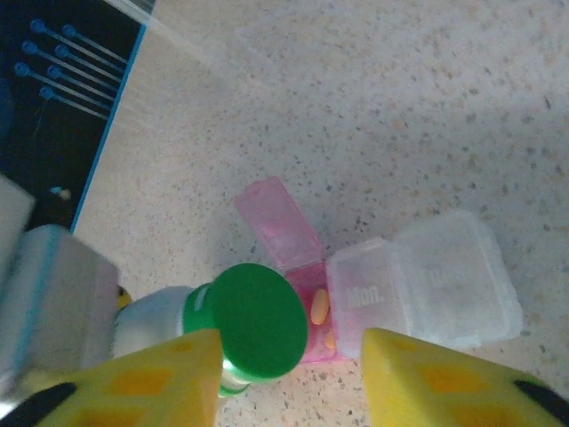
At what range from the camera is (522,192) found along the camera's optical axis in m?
0.117

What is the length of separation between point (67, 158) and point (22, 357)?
63.7 cm

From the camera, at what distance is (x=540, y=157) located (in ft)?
0.381

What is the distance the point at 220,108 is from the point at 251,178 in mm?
96

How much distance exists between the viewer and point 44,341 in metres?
0.069

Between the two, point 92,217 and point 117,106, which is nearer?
point 92,217

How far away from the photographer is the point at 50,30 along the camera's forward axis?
0.556m

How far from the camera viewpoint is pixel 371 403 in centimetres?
8.4

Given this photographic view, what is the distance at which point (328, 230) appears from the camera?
0.571 feet

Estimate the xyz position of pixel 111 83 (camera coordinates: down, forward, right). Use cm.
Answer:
(-24.2, 62.4, -31.5)

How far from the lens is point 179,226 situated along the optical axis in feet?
0.957

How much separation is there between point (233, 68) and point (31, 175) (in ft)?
1.515

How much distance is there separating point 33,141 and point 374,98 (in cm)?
60.1

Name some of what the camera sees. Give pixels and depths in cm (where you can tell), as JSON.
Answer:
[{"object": "green cap", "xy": [258, 318], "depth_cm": 11.2}, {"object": "pink clear container", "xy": [298, 266]}]

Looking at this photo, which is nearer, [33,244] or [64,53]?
[33,244]

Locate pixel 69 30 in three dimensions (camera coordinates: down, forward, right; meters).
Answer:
(-0.310, 0.572, -0.359)

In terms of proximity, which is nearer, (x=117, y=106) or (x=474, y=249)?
(x=474, y=249)

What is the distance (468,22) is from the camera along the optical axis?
149 millimetres
